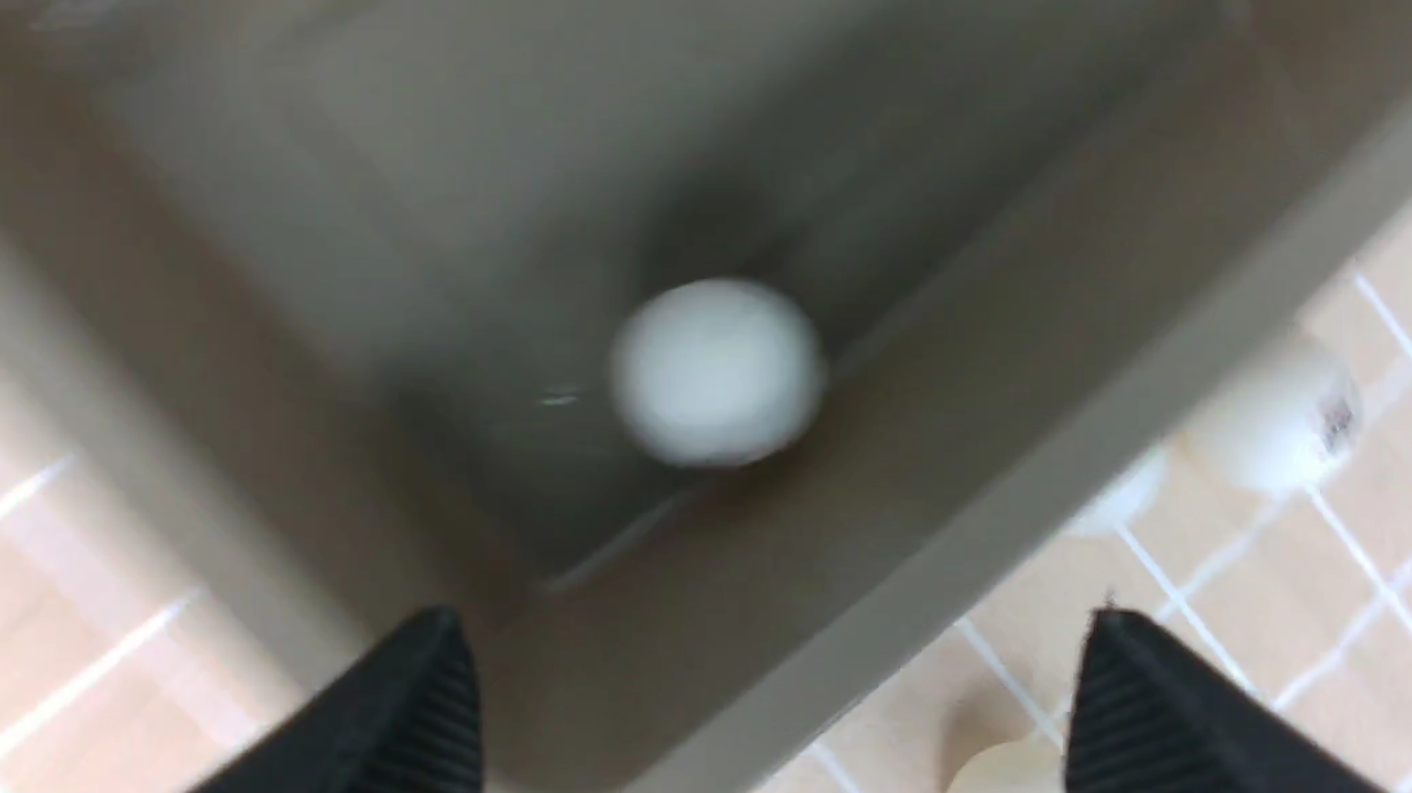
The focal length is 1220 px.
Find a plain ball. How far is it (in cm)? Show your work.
Location: (715, 360)
Edges: (718, 279), (718, 466)
Size in the image = 466 − 279 = 187 px
Physical size ≈ 4.2 cm
Distance = focal length × physical size / size in the image = 1220 × 4.2 / 187 = 27.4 cm
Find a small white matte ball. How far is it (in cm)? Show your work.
Location: (1274, 428)
Edges: (1227, 478), (1344, 364)
Size in the image = √((1344 − 1227)² + (478 − 364)²) = 163 px
Physical size ≈ 3.8 cm
Distance = focal length × physical size / size in the image = 1220 × 3.8 / 163 = 28.4 cm
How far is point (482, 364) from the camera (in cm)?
28.2
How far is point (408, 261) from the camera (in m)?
0.279
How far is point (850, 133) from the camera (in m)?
0.300
